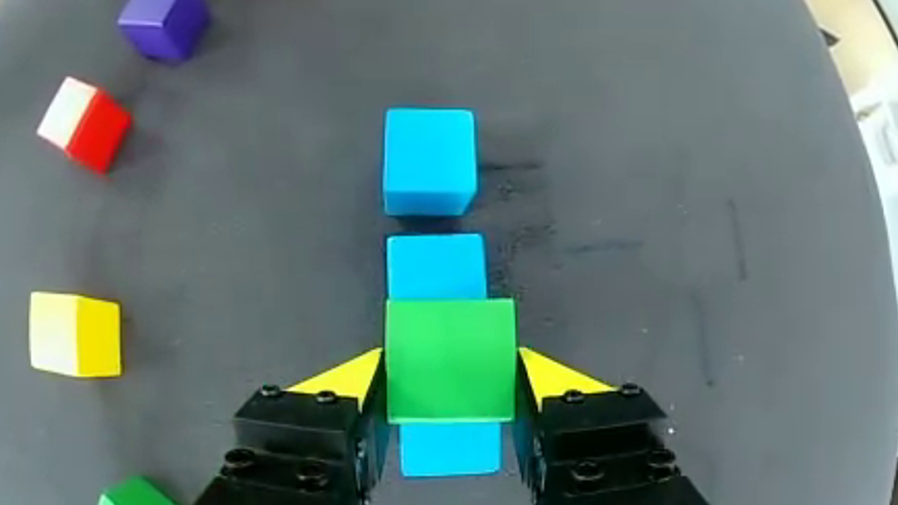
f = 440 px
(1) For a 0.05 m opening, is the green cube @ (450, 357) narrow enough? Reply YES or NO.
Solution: YES.
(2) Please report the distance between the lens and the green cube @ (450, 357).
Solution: 9.1 cm.
